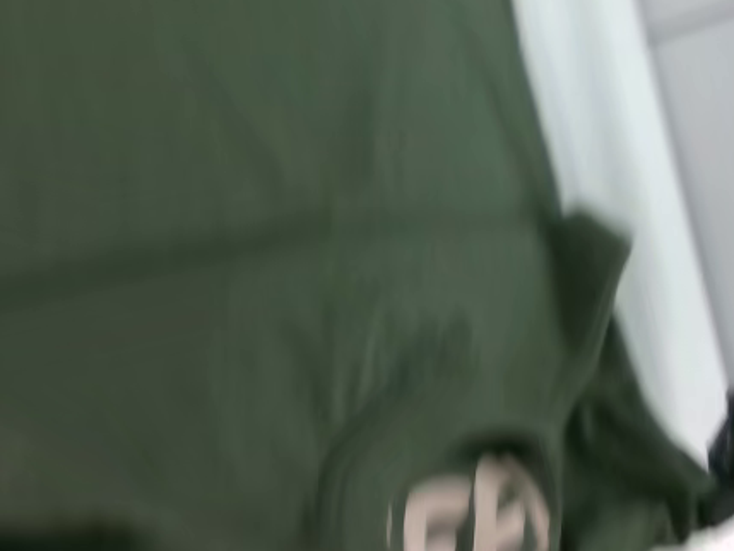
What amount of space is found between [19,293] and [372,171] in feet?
0.629

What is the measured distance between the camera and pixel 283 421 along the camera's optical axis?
325mm

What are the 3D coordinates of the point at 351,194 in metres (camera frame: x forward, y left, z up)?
(0.392, 0.006, 0.031)

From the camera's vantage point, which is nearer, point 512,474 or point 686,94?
point 512,474

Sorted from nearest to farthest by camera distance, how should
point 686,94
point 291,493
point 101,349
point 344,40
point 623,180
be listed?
point 101,349
point 291,493
point 344,40
point 623,180
point 686,94

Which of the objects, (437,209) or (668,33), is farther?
(668,33)

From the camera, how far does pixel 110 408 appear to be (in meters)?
0.262

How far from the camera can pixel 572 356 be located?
21.95 inches

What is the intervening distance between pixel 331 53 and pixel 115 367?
0.179 meters

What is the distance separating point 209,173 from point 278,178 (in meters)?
0.037

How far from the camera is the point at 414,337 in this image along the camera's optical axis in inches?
16.18

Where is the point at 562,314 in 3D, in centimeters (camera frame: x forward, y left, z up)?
(56.3, -10.3, -2.0)

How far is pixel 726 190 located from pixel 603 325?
0.337 m

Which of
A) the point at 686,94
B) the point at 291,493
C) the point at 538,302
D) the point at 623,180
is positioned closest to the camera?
the point at 291,493

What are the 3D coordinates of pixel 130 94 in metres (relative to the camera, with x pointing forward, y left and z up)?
(0.291, 0.067, 0.051)

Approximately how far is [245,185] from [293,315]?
1.79 inches

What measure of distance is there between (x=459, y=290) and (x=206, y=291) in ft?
0.575

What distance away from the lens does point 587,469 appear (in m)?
0.548

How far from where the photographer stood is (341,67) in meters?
0.403

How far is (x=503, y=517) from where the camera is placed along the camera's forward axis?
449 mm

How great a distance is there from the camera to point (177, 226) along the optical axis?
0.297 m

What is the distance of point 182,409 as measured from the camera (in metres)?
0.285

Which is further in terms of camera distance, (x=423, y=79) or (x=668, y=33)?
(x=668, y=33)
